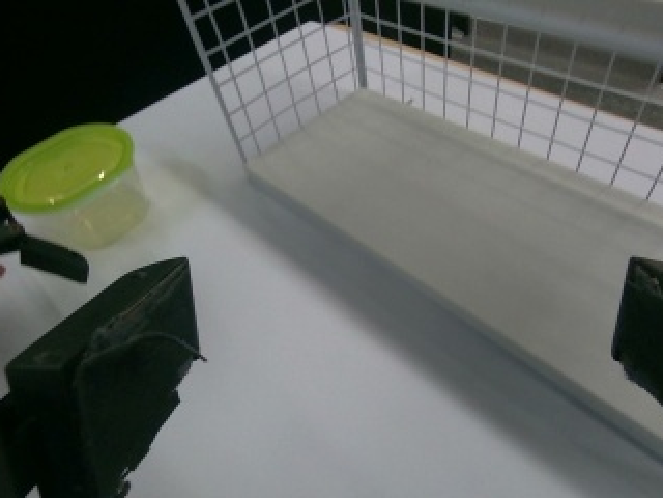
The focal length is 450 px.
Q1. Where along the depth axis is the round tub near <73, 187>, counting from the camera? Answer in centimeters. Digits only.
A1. 34.8

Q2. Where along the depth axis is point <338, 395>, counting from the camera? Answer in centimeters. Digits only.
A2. 26.8

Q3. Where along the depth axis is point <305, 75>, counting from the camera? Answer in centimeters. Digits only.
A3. 51.4

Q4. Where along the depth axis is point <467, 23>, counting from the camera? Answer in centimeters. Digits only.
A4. 182.0

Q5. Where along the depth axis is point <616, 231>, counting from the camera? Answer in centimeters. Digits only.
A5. 28.6

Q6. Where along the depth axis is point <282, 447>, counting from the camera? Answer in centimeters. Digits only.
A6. 25.5

